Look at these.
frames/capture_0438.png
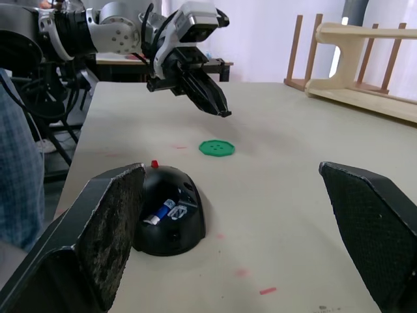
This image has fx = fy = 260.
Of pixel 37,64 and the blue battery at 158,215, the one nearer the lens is the blue battery at 158,215.
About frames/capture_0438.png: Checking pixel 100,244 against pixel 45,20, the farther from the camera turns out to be pixel 45,20.
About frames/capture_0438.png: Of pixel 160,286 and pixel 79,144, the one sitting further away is pixel 79,144.
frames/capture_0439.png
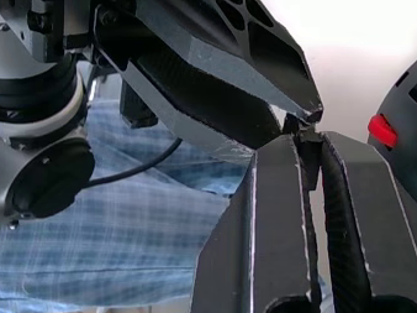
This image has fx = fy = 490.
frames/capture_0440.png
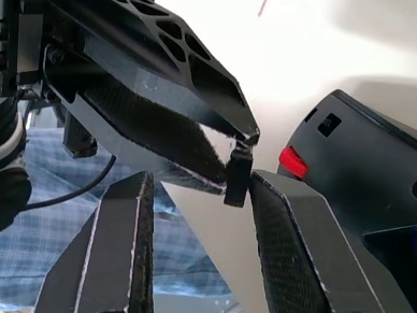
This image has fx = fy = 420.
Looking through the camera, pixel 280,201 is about 0.080 m away.
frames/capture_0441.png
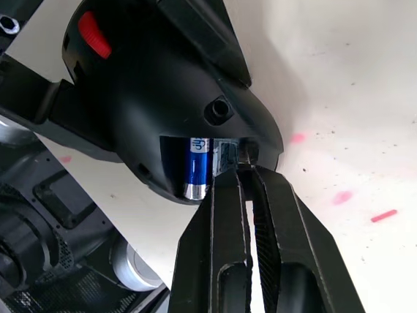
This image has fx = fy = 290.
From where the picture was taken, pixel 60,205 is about 0.339 m away.
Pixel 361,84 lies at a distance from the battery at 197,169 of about 0.075 m.
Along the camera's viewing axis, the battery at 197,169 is 0.121 m out.
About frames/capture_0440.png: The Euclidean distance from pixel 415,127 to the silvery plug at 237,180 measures 0.084 m.
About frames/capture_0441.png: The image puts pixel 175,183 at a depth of 0.123 m.
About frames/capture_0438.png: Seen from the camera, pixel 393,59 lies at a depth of 0.729 m.
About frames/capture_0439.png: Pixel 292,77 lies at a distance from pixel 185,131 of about 0.034 m.
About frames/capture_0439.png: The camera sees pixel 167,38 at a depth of 0.118 m.
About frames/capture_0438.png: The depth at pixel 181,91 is 0.357 m.
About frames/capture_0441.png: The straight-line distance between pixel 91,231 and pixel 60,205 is 0.049 m.
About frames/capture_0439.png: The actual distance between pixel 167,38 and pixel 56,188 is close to 0.239 m.
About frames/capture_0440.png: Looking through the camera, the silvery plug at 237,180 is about 0.105 m away.
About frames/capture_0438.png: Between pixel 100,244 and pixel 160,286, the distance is 0.103 m.
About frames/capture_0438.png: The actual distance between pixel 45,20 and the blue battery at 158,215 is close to 0.307 m.
